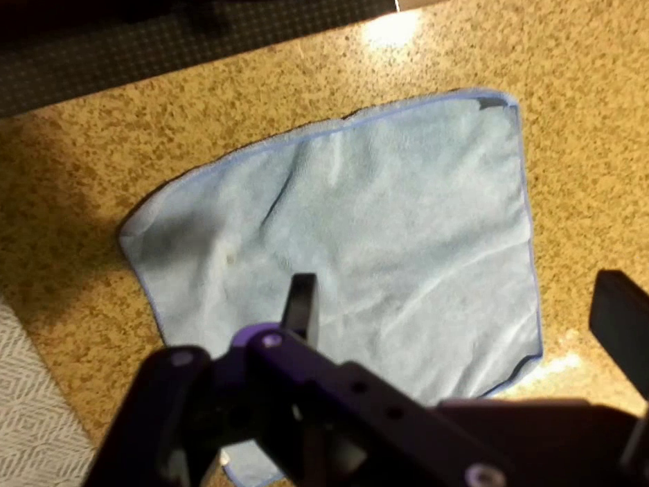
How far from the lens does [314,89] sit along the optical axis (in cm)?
45.5

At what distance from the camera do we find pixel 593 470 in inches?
3.06

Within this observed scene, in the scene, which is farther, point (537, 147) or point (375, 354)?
point (375, 354)

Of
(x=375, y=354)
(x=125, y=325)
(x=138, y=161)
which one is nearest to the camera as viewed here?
(x=138, y=161)

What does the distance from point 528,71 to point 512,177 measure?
0.342 feet

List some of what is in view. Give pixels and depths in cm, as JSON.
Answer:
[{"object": "blue cloth", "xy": [387, 228], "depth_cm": 50.5}]

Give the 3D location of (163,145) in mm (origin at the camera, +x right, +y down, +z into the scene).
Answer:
(-137, -85, 449)

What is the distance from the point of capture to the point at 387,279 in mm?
519

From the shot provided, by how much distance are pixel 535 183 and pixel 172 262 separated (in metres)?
0.372

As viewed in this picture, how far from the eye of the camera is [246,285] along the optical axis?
498 millimetres

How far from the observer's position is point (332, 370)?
98 millimetres

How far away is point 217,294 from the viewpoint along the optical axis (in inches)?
19.43

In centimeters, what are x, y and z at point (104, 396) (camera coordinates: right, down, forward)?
(-21.4, 15.0, 51.4)

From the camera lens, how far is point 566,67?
48.6cm

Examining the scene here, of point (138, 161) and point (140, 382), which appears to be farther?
point (138, 161)

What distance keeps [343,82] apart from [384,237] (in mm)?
154

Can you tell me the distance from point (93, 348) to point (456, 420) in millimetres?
474

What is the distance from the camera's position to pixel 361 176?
0.484 m
